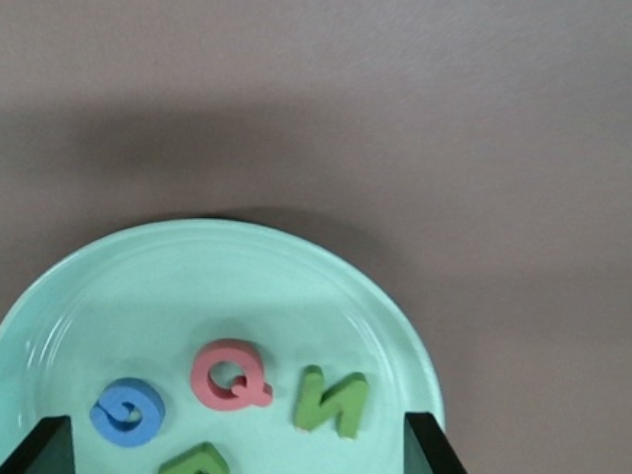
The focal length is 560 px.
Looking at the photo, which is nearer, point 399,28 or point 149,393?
point 399,28

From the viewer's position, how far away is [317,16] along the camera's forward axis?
212 millimetres

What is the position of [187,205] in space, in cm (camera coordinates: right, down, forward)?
(-5.4, -1.3, 23.2)

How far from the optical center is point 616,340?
0.840 ft

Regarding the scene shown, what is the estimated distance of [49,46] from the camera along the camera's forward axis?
21.0 centimetres

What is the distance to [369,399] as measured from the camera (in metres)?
0.258

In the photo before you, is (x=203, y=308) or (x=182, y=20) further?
(x=203, y=308)

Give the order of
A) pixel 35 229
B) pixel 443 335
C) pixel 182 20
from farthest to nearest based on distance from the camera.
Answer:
1. pixel 443 335
2. pixel 35 229
3. pixel 182 20

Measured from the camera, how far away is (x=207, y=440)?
261 millimetres

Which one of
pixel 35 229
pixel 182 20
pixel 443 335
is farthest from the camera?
pixel 443 335

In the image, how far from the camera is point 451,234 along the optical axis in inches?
9.45

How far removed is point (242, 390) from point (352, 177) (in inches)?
4.14

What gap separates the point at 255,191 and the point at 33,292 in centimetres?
9.6

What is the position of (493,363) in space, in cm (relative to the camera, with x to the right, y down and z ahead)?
(7.9, 5.6, 25.8)

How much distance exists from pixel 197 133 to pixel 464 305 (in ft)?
0.446

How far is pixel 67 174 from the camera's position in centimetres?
22.5

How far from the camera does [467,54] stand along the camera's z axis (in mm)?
219

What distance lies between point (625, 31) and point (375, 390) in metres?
0.178

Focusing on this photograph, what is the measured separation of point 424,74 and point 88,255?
0.148 metres

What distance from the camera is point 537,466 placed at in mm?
273

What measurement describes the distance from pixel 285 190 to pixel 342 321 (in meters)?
0.063

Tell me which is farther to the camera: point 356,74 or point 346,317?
point 346,317

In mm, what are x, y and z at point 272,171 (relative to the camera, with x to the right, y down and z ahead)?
(-18, -27, 229)
